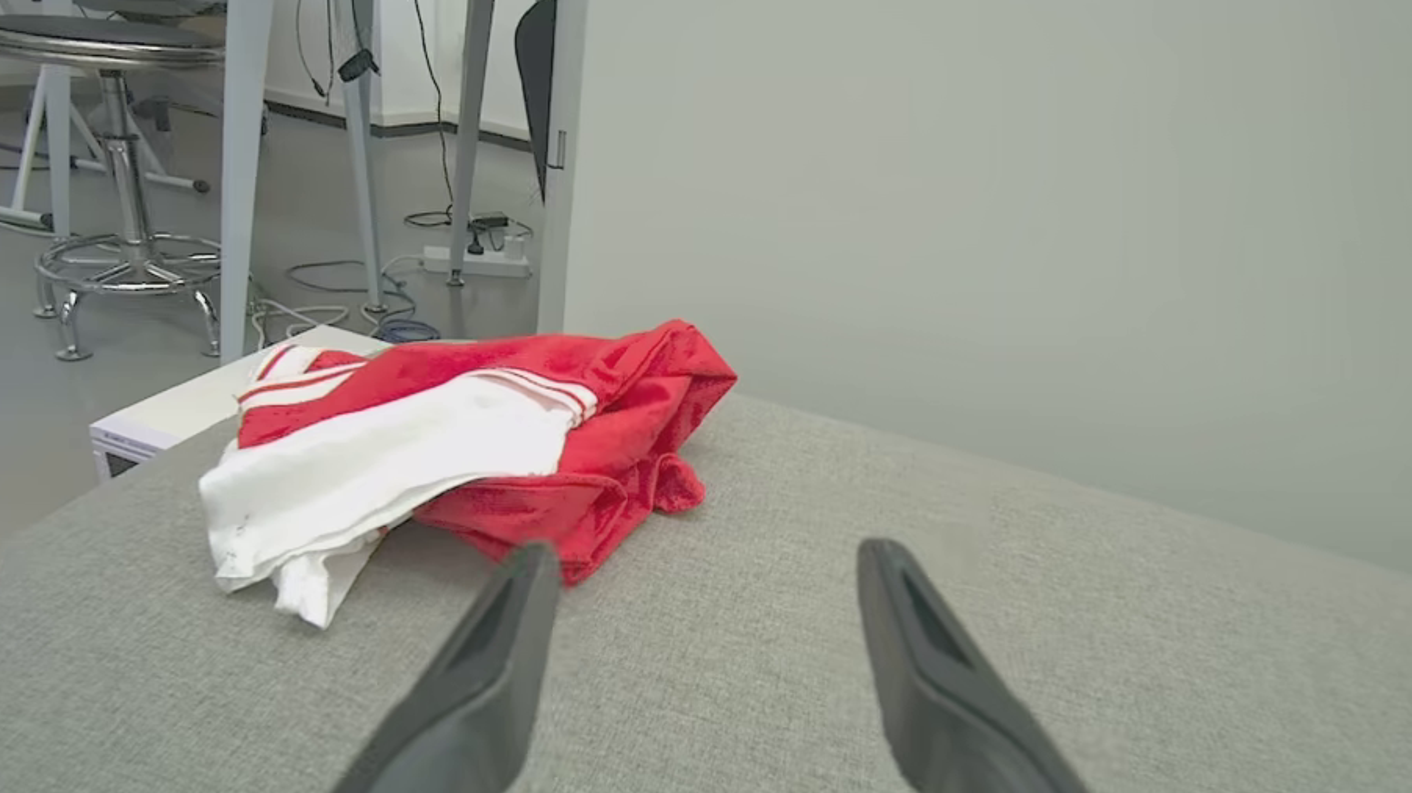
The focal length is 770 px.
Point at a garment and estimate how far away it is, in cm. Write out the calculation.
Location: (507, 440)
Edges: (201, 492), (682, 461)
Apparent size = √((682 − 201)² + (492 − 461)²) = 482 px
Real size ≈ 18.9 cm
Depth = focal length × real size / apparent size = 770 × 18.9 / 482 = 30.2 cm
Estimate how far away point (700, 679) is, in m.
0.28
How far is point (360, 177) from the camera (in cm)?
137.2
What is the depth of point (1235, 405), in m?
0.63
